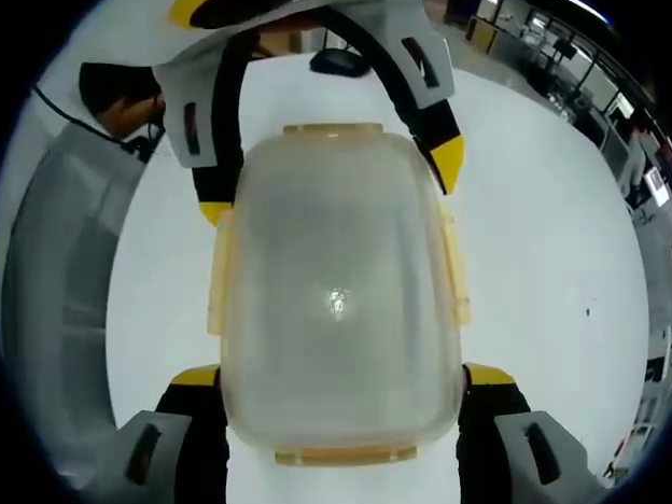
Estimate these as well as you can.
In camera coordinates, the spot at (223, 414) has a depth of 2.6 in.
The z-distance from the camera to the spot at (152, 183) is 8.3 in.
Between the spot at (152, 183) and the spot at (223, 414), the distance is 11.1 in.
The spot at (279, 116) is at a depth of 9.3 in.
The image puts the spot at (461, 82) at a depth of 11.6 in.
Along the camera's viewing axis, the spot at (297, 180) is 5.7 in out.
